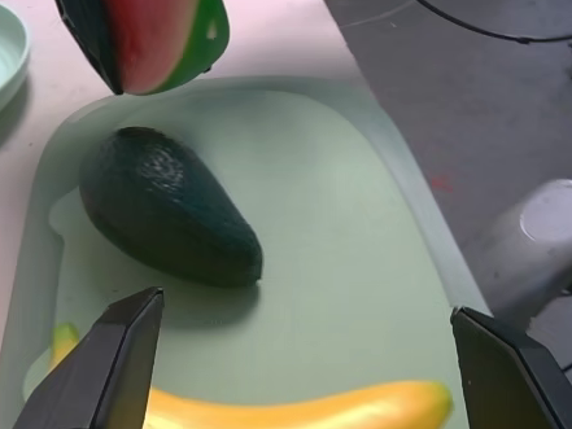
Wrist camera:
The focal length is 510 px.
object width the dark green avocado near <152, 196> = 2.0in
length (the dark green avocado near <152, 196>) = 3.5in
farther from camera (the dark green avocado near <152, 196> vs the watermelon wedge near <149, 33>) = the watermelon wedge
